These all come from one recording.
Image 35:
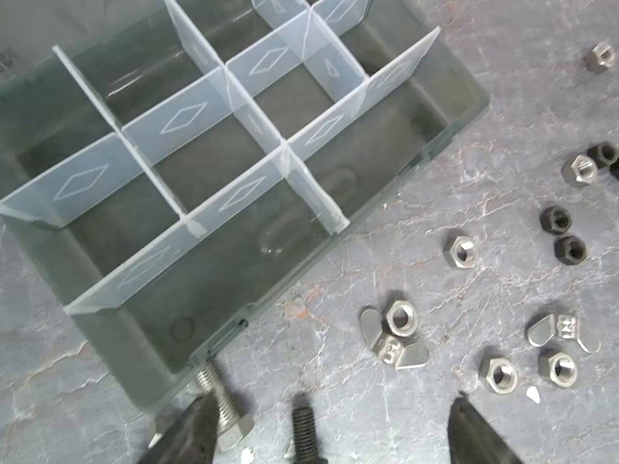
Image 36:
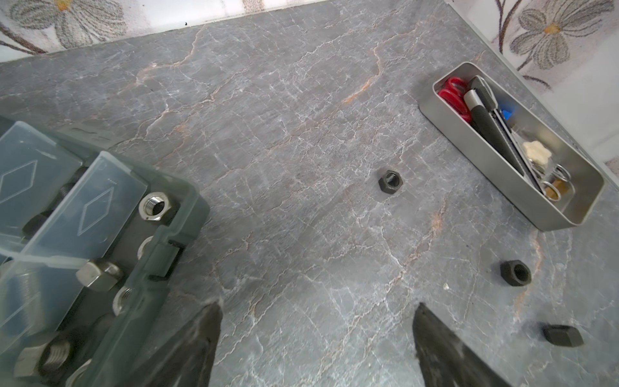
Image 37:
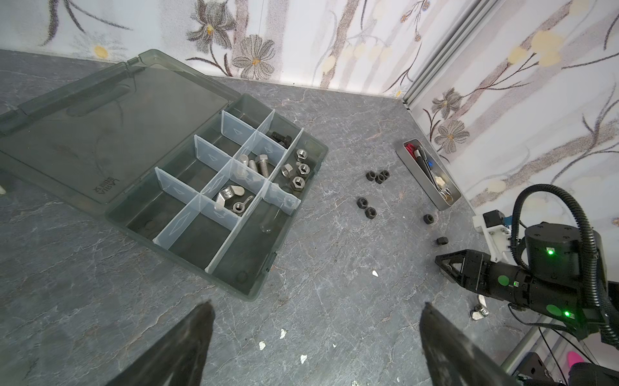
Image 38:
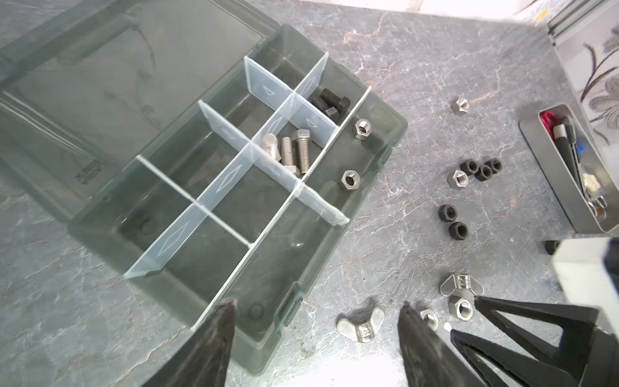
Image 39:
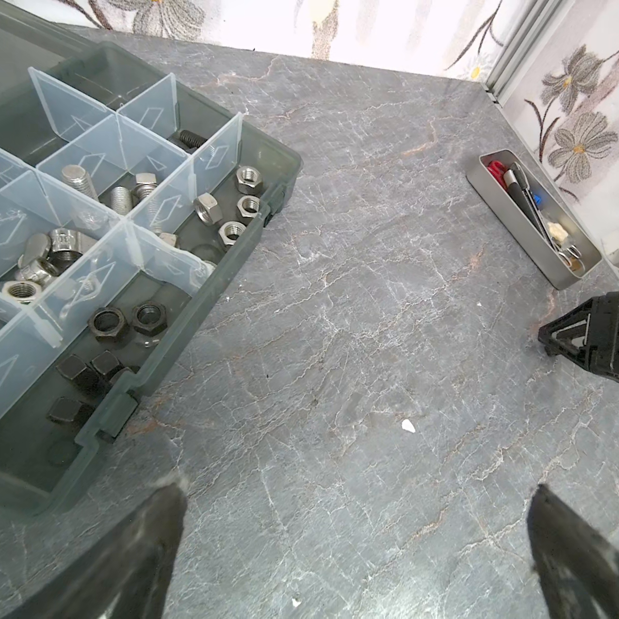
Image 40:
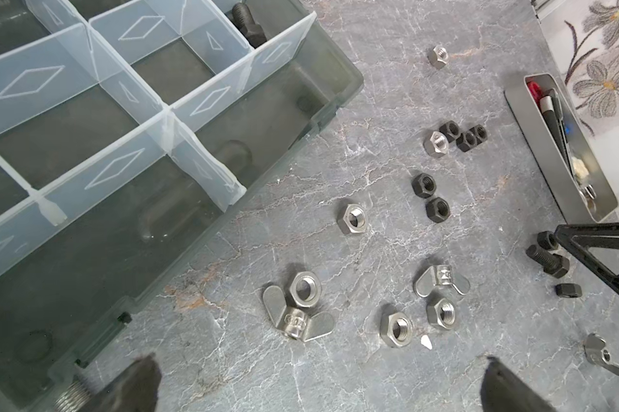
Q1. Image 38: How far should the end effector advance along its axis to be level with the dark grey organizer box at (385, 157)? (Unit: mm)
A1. Approx. 180 mm.

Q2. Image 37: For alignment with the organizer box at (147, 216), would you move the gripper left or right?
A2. Left.

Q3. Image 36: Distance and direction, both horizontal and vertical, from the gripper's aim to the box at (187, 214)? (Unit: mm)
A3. Left 92 mm / up 3 mm.

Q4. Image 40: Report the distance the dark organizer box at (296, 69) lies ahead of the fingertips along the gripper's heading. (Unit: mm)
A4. Approx. 259 mm.

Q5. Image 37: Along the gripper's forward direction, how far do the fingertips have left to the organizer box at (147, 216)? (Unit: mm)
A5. Approx. 192 mm.

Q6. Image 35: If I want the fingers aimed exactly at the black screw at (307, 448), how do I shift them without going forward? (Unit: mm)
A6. Left 15 mm / down 131 mm.

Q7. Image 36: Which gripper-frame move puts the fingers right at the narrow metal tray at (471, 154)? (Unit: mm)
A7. Right 184 mm / up 9 mm / forward 180 mm.

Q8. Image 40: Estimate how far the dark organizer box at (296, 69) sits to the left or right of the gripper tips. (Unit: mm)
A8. Left 17 mm.

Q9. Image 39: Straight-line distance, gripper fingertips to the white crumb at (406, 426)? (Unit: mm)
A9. Approx. 207 mm.

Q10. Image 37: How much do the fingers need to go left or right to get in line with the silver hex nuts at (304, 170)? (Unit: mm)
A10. Left 19 mm.

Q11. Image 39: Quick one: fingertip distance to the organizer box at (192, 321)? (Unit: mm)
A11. Approx. 182 mm.

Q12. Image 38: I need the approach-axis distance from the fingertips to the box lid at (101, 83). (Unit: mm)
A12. Approx. 216 mm.

